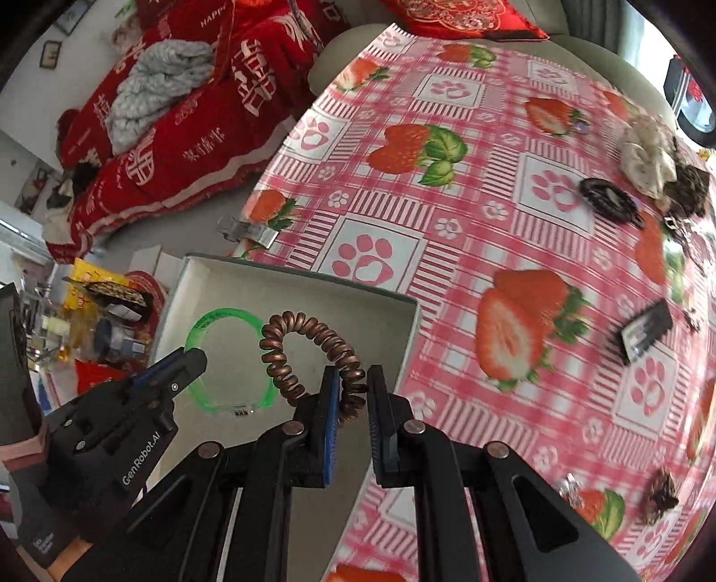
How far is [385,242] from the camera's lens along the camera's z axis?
19.9cm

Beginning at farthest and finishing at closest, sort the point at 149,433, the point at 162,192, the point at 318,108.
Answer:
the point at 162,192 > the point at 318,108 > the point at 149,433

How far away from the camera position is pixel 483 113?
20.6cm

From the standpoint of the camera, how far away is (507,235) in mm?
170

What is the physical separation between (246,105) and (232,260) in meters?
0.748

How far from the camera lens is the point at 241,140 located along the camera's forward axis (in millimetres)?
769

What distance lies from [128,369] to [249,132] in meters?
0.793

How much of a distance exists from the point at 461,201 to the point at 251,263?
0.541ft

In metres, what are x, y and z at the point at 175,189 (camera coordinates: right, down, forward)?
(-0.779, -0.519, 0.965)

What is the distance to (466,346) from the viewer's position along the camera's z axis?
0.532 feet

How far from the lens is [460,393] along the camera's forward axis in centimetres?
15.6

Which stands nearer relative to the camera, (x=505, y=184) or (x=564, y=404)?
(x=564, y=404)

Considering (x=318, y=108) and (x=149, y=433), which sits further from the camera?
(x=318, y=108)

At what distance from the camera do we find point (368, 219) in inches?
8.23

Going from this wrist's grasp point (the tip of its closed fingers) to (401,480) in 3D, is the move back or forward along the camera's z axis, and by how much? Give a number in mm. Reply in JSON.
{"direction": "back", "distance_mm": 68}

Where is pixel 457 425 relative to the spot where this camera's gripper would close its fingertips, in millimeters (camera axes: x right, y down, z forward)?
(65, 38, 21)

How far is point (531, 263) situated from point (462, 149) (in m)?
0.120

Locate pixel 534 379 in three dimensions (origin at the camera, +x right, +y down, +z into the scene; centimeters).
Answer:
(11.6, 4.7, 14.1)

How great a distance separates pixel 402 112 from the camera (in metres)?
0.235

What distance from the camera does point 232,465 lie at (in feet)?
0.198

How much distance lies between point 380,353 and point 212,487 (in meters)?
0.130

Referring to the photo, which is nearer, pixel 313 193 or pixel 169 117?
pixel 313 193

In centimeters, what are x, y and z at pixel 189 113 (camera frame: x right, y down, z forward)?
(-58.4, -70.1, 68.9)

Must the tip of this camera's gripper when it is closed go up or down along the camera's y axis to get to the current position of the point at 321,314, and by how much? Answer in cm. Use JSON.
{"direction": "up", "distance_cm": 3.1}

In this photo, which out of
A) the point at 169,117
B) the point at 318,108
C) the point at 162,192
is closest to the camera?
the point at 318,108

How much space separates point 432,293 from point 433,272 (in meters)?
0.015

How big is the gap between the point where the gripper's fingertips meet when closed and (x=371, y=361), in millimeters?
41
